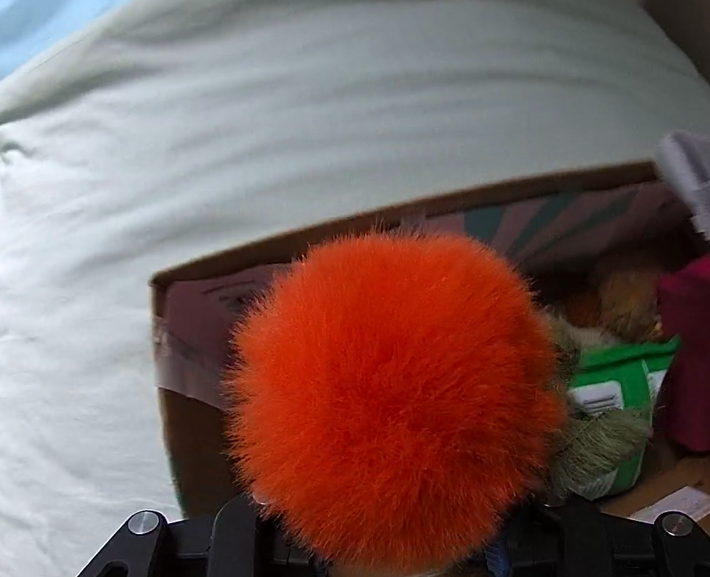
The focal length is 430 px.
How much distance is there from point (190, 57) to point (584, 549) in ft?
1.447

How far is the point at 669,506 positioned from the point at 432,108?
29.2 centimetres

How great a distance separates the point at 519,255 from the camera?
0.199 metres

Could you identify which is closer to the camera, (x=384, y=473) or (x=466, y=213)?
(x=384, y=473)

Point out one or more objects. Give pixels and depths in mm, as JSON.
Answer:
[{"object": "green packet", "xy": [610, 383], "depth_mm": 155}, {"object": "fluffy orange pom-pom toy", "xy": [390, 396], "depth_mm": 59}, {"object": "open cardboard box", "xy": [218, 286], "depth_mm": 170}, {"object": "pale green duvet", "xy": [272, 127], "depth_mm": 301}]

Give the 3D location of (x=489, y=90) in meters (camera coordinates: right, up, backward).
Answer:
(0.098, 0.153, -0.291)

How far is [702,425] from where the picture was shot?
157 mm

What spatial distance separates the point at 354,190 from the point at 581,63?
23.2cm

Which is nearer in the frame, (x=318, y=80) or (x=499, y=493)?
(x=499, y=493)

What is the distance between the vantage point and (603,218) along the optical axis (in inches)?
6.91

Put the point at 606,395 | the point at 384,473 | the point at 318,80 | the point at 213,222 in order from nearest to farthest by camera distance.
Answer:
the point at 384,473, the point at 606,395, the point at 213,222, the point at 318,80

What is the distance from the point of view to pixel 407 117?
28.9cm

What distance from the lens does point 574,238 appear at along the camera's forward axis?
0.190 m

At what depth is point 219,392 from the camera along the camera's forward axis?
0.179 metres

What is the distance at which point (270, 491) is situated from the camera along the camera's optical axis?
63 millimetres

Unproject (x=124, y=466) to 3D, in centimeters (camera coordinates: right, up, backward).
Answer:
(-15.7, -11.3, -23.6)

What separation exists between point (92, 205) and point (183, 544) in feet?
1.075

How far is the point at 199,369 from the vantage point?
0.171m
